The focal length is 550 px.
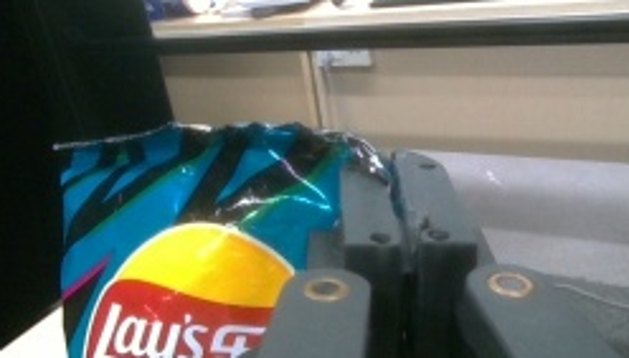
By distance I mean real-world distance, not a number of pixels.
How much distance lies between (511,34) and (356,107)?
2.548 ft

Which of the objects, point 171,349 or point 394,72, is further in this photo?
point 394,72

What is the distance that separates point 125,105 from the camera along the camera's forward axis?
140.8 cm

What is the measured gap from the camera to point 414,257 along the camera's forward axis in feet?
0.27

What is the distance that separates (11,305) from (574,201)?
1.72 m

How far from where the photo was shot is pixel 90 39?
4.349ft

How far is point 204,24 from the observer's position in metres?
1.73

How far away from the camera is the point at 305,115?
5.665 ft

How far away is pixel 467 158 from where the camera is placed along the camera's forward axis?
7.436 feet

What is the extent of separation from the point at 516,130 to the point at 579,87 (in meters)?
0.20

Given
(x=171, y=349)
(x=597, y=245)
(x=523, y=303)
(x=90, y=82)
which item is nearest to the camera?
(x=523, y=303)

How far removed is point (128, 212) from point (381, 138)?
1547 mm

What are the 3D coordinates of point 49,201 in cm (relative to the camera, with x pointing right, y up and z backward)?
(-68.4, -5.8, -145.3)

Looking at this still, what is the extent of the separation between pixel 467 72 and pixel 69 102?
1.01 meters

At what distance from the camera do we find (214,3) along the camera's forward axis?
192.5cm

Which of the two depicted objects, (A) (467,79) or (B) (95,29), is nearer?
(B) (95,29)

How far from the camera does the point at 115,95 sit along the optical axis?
1400mm

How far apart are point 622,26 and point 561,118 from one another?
0.59 metres

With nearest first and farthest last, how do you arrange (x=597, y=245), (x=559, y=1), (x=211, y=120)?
1. (x=559, y=1)
2. (x=597, y=245)
3. (x=211, y=120)

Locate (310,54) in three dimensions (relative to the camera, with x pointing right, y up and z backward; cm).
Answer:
(-1.0, 36.2, -159.6)

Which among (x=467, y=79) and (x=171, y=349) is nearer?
(x=171, y=349)

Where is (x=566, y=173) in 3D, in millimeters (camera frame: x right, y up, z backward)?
(948, 19, -2029)

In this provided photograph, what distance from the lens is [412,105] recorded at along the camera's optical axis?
155.6 cm
